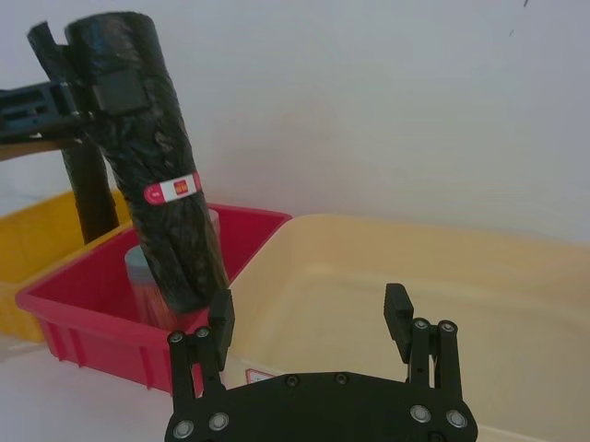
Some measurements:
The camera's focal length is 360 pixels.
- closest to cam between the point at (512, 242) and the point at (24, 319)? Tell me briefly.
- the point at (24, 319)
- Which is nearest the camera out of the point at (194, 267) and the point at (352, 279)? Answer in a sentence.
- The point at (194, 267) is nearer.
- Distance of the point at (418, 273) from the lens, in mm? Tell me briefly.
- Maybe 429mm.
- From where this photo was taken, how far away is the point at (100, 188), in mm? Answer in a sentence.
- It's 460mm away.
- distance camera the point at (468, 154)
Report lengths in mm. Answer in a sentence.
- It's about 417mm away.
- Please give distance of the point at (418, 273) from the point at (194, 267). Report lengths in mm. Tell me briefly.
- Approximately 295mm.
